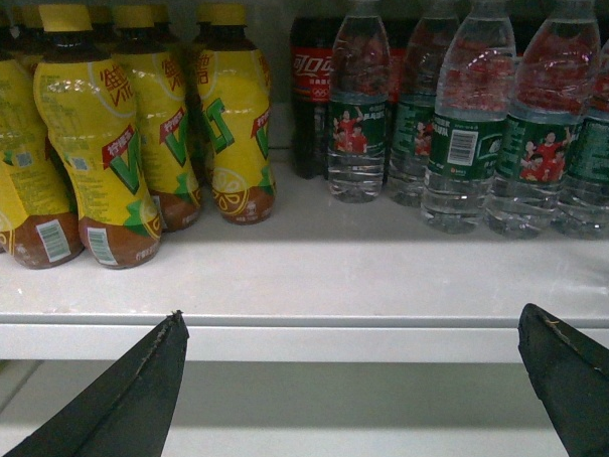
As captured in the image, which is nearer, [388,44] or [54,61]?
[54,61]

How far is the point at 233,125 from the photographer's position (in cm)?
37.0

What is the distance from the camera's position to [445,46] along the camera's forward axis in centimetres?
37.9

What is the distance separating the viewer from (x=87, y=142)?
298mm

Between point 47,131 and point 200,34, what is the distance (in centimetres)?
15.2

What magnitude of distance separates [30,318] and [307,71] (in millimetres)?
359

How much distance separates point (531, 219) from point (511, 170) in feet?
0.18

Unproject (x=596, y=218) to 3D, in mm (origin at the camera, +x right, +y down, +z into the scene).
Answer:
(284, -9, 384)

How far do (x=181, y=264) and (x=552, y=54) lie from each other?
1.179 feet

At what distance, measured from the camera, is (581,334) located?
0.08 m

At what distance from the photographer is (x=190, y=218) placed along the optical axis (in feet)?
1.38

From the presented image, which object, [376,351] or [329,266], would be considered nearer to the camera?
[376,351]

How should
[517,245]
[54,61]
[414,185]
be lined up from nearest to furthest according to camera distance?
[54,61]
[517,245]
[414,185]

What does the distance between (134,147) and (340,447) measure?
0.41 metres

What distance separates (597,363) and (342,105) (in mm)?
379

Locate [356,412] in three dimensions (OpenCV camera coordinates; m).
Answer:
(0.068, 0.241, 0.519)

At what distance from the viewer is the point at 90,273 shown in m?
0.35

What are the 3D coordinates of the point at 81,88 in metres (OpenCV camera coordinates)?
(-0.153, -0.096, 0.281)

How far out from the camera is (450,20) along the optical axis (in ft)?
1.23

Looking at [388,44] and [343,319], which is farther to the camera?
[388,44]

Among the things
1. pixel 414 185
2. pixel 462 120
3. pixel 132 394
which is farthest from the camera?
pixel 414 185

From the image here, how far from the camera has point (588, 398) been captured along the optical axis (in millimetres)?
76

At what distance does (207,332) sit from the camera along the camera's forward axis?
303 millimetres
